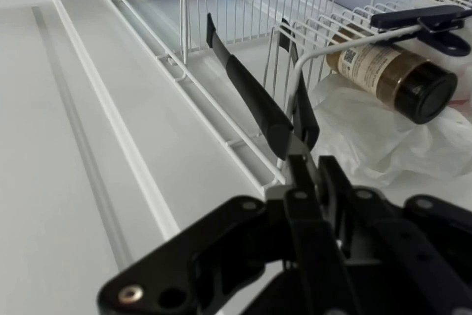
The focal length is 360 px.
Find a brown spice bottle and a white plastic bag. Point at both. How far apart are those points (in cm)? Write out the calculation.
Brown spice bottle: at (392, 75), depth ≈ 27.5 cm
White plastic bag: at (397, 142), depth ≈ 29.0 cm
Difference in the image plane ≈ 5.2 cm
Depth difference = 29.0 - 27.5 = 1.5 cm
Straight-line distance = sqrt(difference in the image plane^2 + depth difference^2) = sqrt(5.2^2 + 1.5^2) = 5.4 cm
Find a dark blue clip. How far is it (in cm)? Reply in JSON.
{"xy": [422, 23], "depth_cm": 27.1}
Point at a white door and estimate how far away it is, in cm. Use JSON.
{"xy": [52, 132], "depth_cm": 35.7}
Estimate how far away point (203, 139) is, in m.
0.350
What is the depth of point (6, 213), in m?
0.281
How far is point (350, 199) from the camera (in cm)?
12.8
